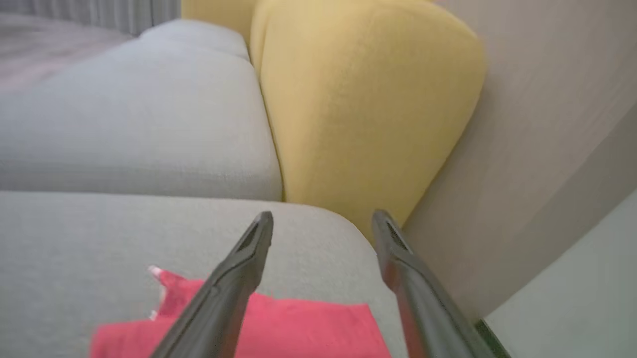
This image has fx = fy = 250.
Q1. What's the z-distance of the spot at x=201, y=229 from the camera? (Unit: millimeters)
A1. 297

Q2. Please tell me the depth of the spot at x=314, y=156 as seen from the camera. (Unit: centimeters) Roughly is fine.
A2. 45

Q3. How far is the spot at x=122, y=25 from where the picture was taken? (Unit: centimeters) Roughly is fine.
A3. 248

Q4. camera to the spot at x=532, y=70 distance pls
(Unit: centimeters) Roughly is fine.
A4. 38

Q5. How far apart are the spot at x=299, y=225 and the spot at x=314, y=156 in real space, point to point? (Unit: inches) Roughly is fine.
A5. 6

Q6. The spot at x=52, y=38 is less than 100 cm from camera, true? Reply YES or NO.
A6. NO

